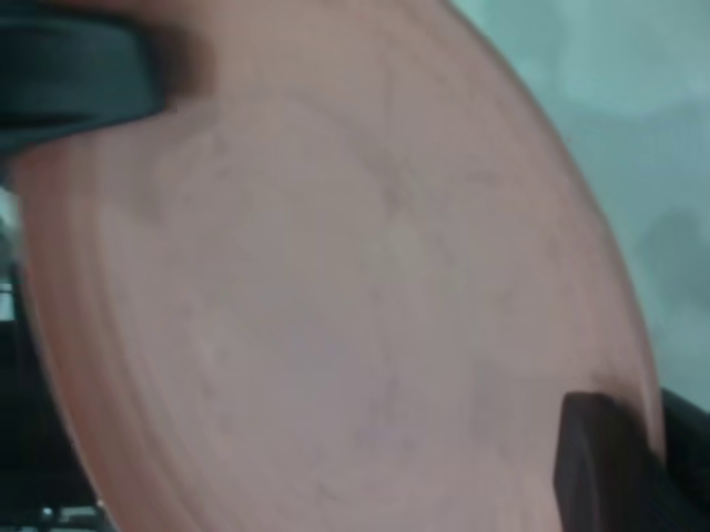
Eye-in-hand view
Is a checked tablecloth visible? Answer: No
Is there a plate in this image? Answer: Yes
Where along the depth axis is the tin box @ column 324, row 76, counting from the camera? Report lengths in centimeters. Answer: Not in view
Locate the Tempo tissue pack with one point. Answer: Not found
